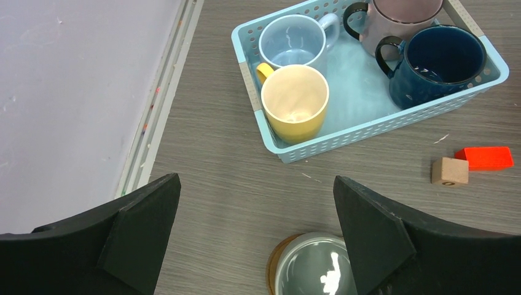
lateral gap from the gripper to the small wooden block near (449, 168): right: 0.240 m
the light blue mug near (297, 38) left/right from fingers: right: 0.059 m
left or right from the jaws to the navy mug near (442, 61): right
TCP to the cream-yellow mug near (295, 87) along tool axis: 0.186 m
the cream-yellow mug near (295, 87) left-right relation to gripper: right
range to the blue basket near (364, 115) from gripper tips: 0.302 m
